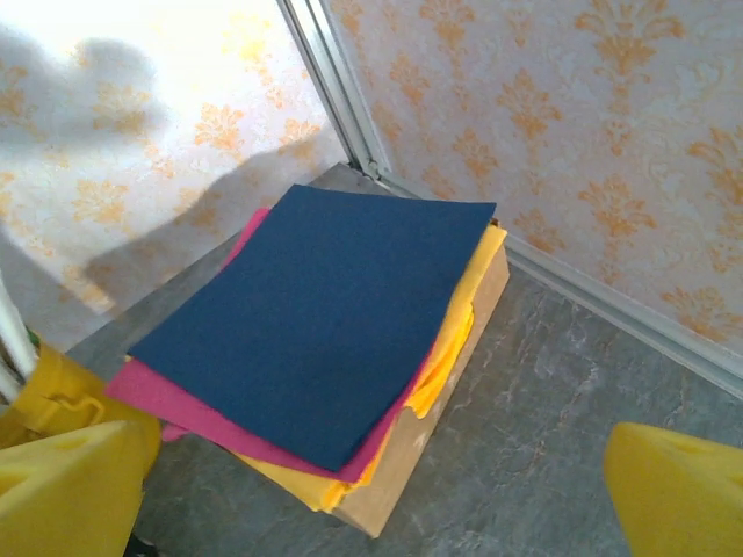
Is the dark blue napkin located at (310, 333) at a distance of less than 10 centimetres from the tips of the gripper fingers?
no
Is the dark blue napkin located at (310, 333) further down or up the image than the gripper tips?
up
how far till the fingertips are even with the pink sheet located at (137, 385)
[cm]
16.6 centimetres
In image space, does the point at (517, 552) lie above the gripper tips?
no
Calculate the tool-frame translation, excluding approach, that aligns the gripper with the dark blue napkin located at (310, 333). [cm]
left 4.2 centimetres, then down 8.7 centimetres
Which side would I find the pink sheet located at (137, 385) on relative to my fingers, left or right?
left
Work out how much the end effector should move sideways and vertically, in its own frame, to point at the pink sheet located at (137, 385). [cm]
left 15.8 centimetres, then down 12.3 centimetres
